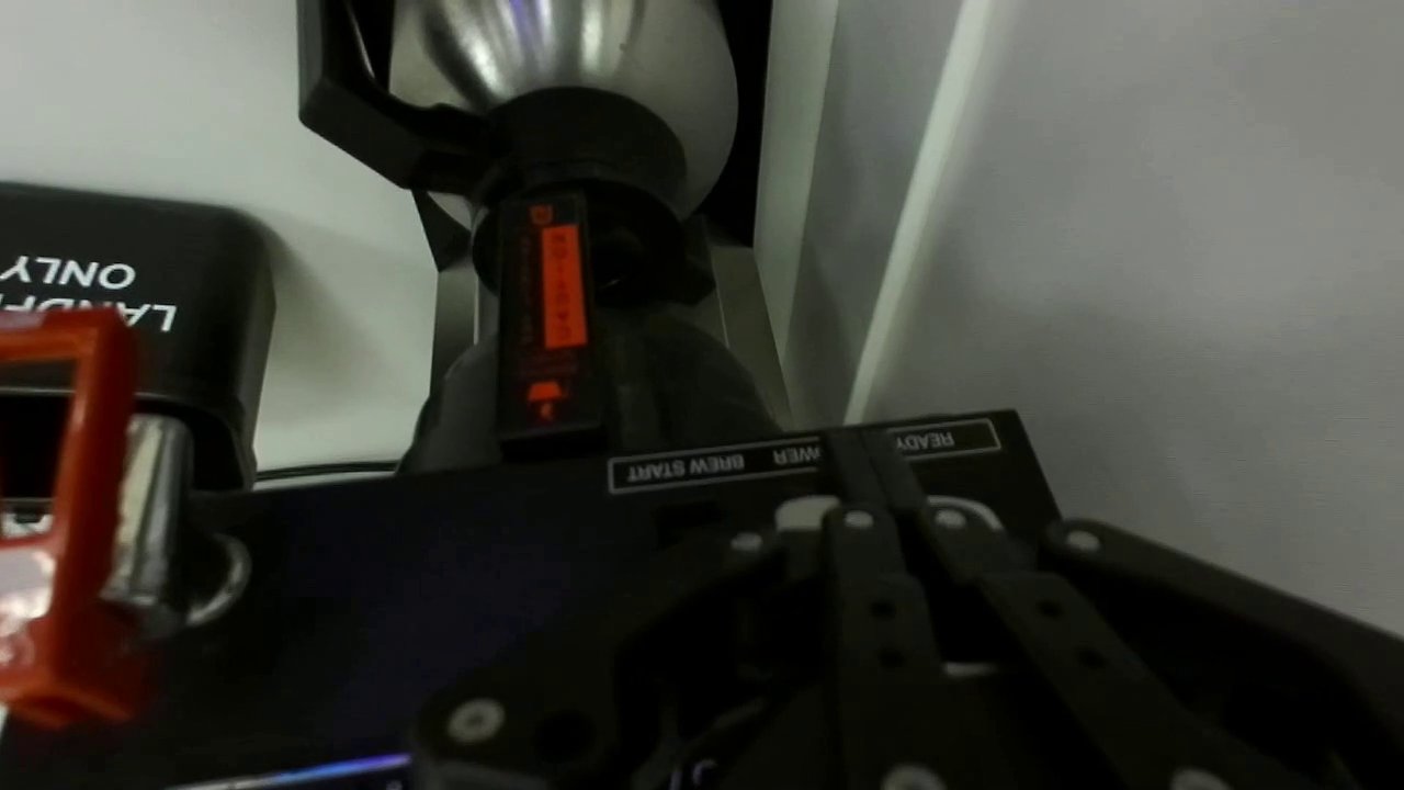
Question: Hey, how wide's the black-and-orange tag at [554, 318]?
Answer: The real width of the black-and-orange tag at [554, 318] is roughly 2.2 cm.

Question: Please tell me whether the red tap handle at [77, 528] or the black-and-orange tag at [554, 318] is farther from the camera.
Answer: Looking at the red tap handle at [77, 528] and the black-and-orange tag at [554, 318], the one further back is the black-and-orange tag.

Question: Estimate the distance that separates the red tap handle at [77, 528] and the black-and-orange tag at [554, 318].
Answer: Taking depth into account, the red tap handle at [77, 528] and the black-and-orange tag at [554, 318] are 10.6 cm apart.

